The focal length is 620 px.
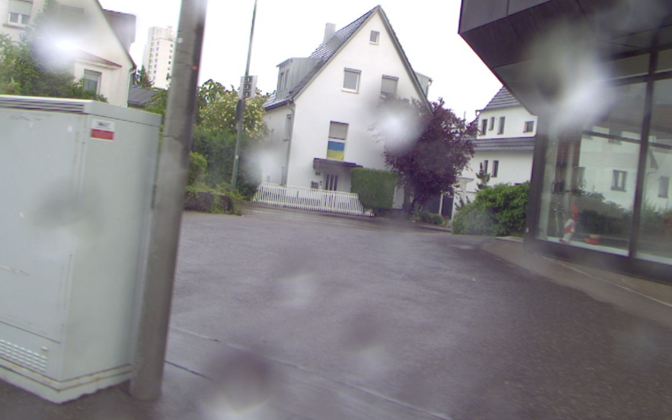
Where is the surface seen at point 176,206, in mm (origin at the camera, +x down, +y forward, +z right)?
(-22, 3311, -863)

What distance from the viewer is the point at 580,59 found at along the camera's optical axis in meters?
9.15

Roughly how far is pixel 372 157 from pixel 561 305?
27808 mm

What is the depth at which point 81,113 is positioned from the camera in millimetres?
26884

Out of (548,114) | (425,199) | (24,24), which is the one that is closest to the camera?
(548,114)

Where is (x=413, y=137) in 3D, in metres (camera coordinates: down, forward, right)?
(-3.73, 32.79, 4.07)

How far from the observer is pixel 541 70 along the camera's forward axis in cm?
1012

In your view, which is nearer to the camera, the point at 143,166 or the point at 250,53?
the point at 143,166

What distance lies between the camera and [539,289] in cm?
790

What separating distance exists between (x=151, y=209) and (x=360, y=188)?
2799 cm

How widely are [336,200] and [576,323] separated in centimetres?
2487

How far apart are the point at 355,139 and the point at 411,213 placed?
5032 millimetres

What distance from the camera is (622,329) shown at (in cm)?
640

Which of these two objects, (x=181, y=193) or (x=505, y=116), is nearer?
(x=181, y=193)

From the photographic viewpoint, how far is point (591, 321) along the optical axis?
262 inches

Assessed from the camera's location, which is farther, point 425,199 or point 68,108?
point 425,199

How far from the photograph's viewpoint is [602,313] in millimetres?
7022

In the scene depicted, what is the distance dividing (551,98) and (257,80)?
9.14m

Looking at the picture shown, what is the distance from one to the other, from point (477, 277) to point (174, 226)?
5.72 meters

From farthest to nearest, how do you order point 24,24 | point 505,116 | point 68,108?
point 505,116 → point 24,24 → point 68,108

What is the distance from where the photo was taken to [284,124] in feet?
116

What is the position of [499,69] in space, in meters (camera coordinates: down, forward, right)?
(-2.29, 10.38, 2.75)

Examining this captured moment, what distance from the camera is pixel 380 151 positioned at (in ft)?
114
